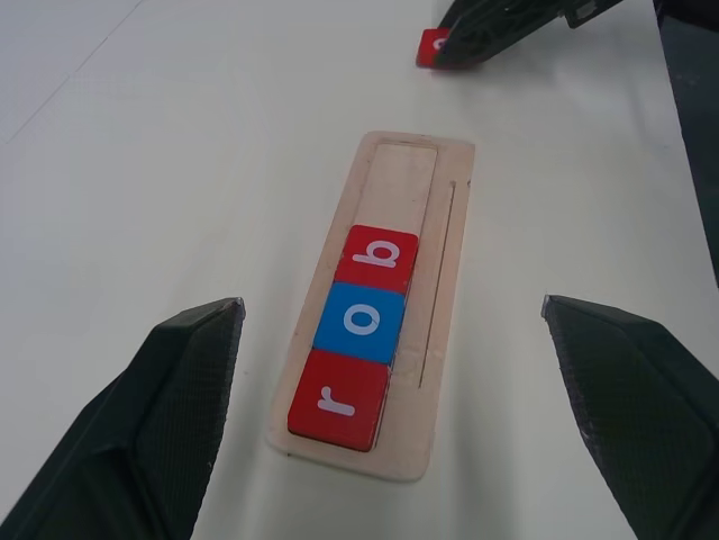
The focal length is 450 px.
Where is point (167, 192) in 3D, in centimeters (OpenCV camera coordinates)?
(-10.1, -4.2, 23.4)

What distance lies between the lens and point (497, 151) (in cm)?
23.4

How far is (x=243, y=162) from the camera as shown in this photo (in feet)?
0.794

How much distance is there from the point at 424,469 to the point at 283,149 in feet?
0.582

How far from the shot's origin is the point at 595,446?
8.3cm

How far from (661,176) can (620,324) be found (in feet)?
0.615

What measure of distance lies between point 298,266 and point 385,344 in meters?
0.061

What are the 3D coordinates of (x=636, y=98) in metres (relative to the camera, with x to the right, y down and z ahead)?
(0.160, -0.100, 0.253)

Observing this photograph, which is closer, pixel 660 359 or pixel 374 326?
pixel 660 359

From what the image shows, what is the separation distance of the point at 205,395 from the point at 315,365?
84 millimetres

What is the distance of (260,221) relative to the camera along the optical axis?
0.714 ft

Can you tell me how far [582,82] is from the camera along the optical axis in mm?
262

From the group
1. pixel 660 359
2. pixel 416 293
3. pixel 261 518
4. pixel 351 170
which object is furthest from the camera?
pixel 351 170

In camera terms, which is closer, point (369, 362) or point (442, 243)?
point (369, 362)

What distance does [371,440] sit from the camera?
5.94 inches

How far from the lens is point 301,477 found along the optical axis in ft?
0.501

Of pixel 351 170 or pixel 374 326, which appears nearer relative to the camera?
pixel 374 326

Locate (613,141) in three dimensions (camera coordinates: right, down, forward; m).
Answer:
(0.137, -0.070, 0.235)

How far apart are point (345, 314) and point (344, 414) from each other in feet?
0.123

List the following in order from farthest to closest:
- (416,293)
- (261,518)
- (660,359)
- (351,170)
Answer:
(351,170)
(416,293)
(261,518)
(660,359)

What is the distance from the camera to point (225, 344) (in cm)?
9.2

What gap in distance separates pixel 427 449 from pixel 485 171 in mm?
140

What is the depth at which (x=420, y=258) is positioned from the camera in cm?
19.7
